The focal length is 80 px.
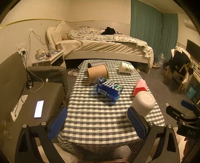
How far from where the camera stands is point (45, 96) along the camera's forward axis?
547mm

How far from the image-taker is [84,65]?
1.667 feet

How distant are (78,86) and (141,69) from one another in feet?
5.474

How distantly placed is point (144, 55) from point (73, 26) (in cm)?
240.7

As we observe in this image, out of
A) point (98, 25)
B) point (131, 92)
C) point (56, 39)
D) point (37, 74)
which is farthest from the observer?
point (98, 25)

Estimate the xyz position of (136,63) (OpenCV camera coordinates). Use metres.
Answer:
(0.971, -0.558, 1.663)

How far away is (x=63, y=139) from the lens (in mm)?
184

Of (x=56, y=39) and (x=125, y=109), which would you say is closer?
(x=125, y=109)

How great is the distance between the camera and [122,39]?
1108 millimetres

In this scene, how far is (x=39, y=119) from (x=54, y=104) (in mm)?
184

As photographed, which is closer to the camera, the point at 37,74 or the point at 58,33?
the point at 37,74

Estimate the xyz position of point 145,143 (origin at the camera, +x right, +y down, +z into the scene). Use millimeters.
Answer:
(41, 48, 41)

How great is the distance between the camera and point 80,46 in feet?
3.900

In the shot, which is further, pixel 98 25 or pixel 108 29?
pixel 98 25

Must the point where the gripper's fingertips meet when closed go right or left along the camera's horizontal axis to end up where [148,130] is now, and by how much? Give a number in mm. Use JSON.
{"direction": "right", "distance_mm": 56}

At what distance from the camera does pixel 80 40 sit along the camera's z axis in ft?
3.843

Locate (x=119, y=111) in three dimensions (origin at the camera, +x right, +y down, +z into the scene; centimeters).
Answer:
(8.2, 9.1, 25.8)

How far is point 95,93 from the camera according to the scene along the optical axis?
323 mm

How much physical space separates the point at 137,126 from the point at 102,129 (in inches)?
6.23

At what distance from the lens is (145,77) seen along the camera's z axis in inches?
52.00

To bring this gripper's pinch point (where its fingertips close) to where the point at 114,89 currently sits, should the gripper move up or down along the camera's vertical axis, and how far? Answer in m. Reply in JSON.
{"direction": "up", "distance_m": 0.022}

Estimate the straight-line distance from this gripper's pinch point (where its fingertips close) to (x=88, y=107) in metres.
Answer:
0.147

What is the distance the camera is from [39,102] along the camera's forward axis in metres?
0.484

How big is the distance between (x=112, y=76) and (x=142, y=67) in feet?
5.016

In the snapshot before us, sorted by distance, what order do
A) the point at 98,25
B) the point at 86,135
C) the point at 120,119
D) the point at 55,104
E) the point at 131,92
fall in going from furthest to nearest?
the point at 98,25, the point at 55,104, the point at 131,92, the point at 120,119, the point at 86,135

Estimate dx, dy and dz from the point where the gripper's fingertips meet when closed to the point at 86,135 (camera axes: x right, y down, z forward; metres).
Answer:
(-0.032, 0.110, 0.061)

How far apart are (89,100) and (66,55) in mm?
1259
